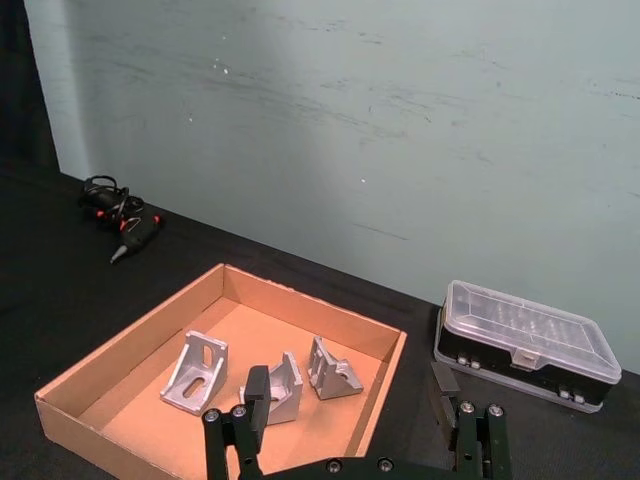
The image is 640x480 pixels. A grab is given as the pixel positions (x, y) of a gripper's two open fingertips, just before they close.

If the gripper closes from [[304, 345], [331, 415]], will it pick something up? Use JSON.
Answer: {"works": true}

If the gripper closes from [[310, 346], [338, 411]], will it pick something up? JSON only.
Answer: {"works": true}

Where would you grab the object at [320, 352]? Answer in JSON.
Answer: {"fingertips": [[309, 347], [332, 410]]}

